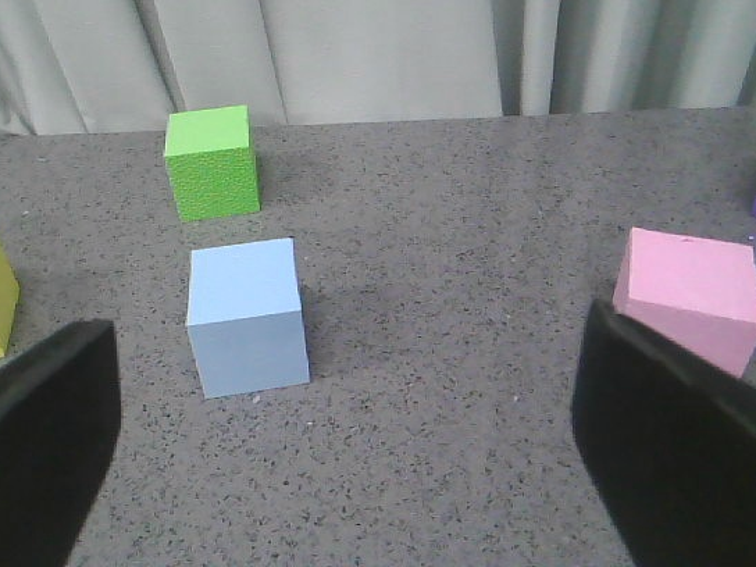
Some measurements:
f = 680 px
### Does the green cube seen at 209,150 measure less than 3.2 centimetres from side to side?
nope

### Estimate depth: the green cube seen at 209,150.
484 millimetres

